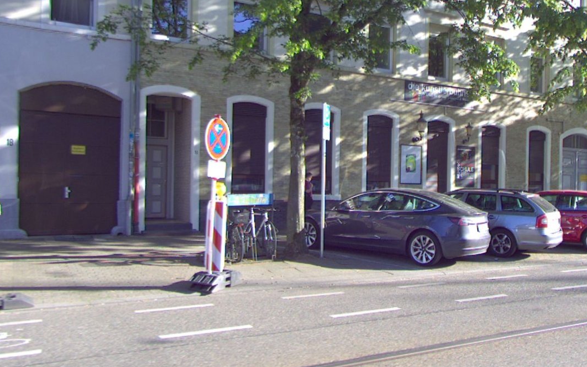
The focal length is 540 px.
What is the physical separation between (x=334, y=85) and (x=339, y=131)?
1.34 metres

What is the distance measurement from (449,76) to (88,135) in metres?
11.6

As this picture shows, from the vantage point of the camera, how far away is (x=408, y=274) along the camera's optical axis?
8.59 metres

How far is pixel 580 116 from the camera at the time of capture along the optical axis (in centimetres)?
2156

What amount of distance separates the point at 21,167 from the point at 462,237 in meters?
10.1

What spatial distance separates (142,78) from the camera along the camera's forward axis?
14183 millimetres

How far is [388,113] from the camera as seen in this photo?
17480 mm

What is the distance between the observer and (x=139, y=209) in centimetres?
1422

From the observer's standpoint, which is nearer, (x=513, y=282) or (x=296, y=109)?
(x=513, y=282)

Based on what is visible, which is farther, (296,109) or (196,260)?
(296,109)

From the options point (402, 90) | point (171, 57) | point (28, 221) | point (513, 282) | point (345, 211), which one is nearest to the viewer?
point (513, 282)

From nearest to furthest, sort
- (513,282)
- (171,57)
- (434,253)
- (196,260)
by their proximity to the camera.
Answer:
(513,282), (196,260), (434,253), (171,57)

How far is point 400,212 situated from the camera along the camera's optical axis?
10833 mm

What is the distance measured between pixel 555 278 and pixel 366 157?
9.59 m

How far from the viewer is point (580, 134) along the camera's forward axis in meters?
22.6

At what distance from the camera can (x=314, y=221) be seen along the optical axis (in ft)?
39.9

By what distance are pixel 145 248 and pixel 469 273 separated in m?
5.96

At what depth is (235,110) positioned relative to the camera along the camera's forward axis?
1539 centimetres

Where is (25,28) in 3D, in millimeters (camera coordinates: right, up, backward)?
(-6026, 3381, -13044)

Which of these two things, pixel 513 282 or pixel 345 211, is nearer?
pixel 513 282

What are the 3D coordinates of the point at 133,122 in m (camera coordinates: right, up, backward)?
(-3.93, 1.45, -13.98)

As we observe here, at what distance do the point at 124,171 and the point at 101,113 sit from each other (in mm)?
1489

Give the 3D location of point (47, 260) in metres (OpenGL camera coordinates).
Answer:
(-3.88, -1.19, -9.12)
